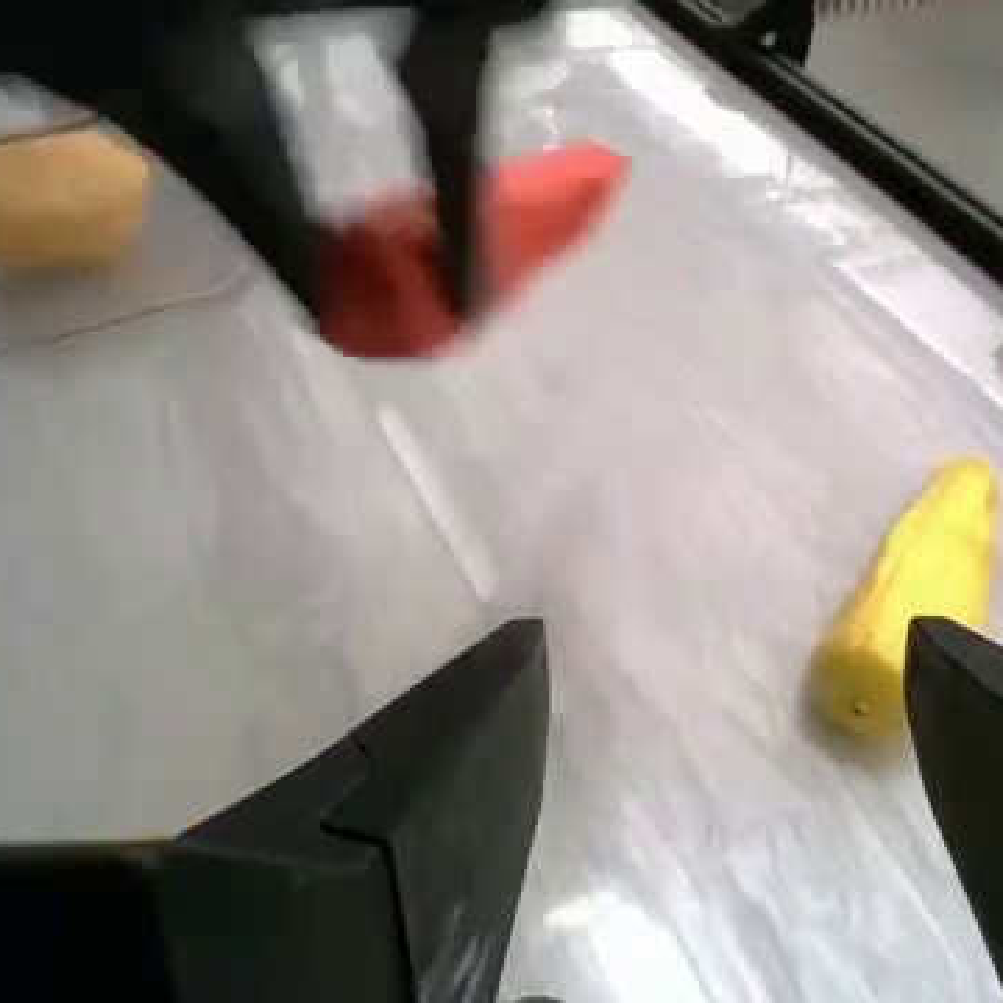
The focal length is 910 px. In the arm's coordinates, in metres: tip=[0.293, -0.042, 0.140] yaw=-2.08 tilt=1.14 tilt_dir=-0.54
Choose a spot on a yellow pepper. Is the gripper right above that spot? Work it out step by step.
Yellow pepper: pixel (909, 592)
Spot straight below the gripper: below the image
Error right in the image ≈ 0.073 m
Error up in the image ≈ 0.103 m
Image right, in the arm's axes = (cos(yaw), sin(yaw)) = (cos(-2.08), sin(-2.08)) = (-0.487, -0.873)
Image up, in the arm's axes = (-sin(yaw), cos(yaw)) = (0.873, -0.487)
Move = error right * image right + error up * image up = 0.073 * (-0.487, -0.873) + 0.103 * (0.873, -0.487) = (0.054, -0.114) m
New position = tip + move = (0.293, -0.042) + (0.054, -0.114) = (0.347, -0.156) m
Distance to move = sqrt(0.054^2 + (-0.114)^2) = 0.126 m
Lined up (within 0.02 m)? 0.126 >= 0.02, so no
